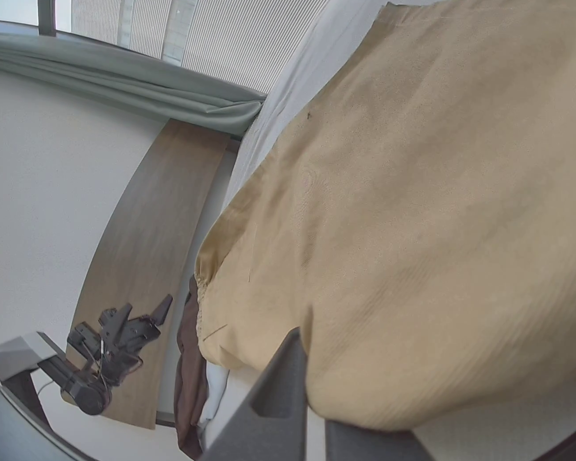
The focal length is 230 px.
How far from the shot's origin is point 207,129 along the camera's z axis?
1.258 meters

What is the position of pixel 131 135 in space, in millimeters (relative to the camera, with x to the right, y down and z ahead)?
(-877, -498, 1080)

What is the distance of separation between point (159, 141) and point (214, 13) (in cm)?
70.9

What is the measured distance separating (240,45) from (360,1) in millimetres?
940

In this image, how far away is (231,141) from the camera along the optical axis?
4.320ft

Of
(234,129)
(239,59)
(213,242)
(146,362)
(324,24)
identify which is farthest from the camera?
(234,129)

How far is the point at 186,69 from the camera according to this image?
0.942 metres

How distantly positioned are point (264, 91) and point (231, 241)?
1.124 meters

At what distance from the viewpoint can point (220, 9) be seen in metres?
0.756

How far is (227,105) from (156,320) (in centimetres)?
108.5

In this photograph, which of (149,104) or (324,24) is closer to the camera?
(324,24)

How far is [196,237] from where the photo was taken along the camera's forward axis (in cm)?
103.5

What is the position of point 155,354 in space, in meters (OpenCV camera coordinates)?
(-0.500, 0.467, 0.752)

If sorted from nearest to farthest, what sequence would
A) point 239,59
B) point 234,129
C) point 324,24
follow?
point 324,24 → point 239,59 → point 234,129

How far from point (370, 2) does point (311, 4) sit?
84.0cm

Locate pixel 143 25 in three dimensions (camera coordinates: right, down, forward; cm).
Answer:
(-79.6, -103.2, 81.5)

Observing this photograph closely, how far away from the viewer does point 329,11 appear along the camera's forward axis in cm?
45.1

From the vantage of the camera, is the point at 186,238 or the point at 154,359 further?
the point at 186,238

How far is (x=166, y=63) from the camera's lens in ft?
2.971

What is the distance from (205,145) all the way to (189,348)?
1.096 metres

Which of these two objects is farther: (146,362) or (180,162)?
(180,162)

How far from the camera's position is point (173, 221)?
39.40 inches

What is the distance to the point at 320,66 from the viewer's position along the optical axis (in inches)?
12.29
